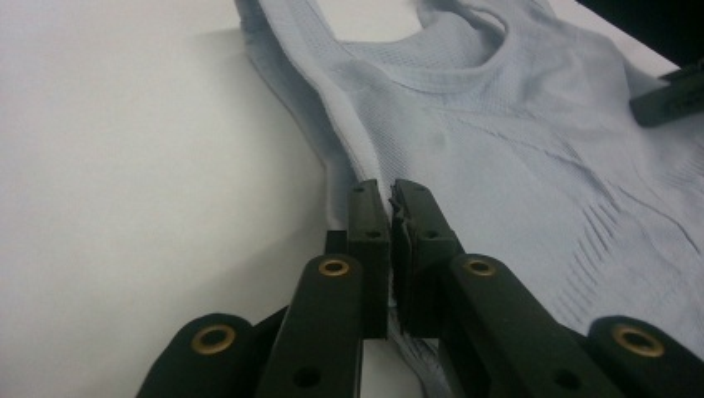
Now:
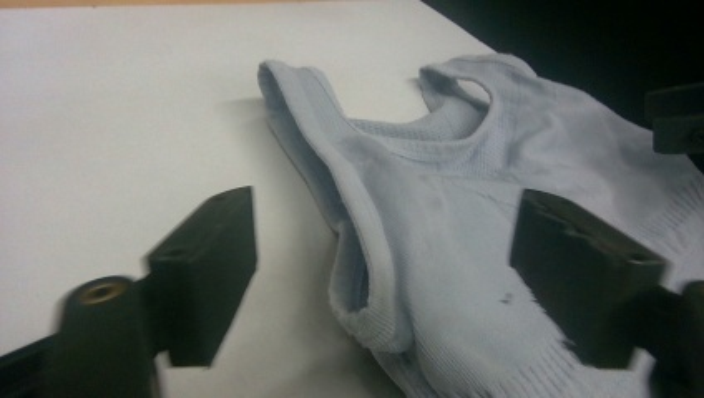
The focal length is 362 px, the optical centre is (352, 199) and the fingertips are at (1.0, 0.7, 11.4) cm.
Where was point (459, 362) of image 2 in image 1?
[477, 240]
